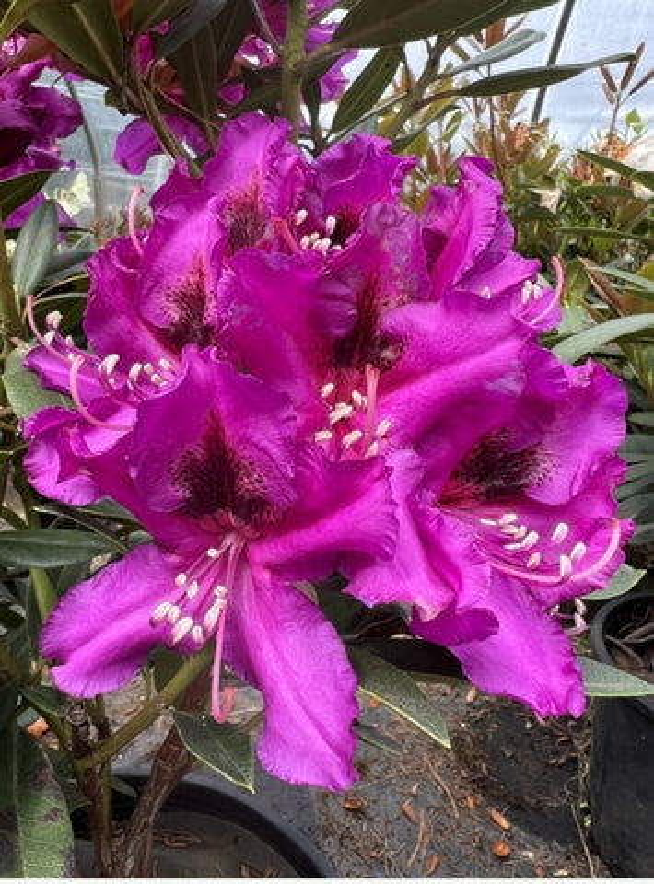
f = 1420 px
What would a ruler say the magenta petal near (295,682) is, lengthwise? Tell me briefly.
around 5.3 cm
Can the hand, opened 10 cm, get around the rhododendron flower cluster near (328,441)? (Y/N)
N
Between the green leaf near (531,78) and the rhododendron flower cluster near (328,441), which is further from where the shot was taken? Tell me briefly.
the green leaf
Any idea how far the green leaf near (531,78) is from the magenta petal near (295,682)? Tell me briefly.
Close to 26.1 cm.
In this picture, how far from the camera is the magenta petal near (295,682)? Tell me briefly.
Approximately 32.5 cm.
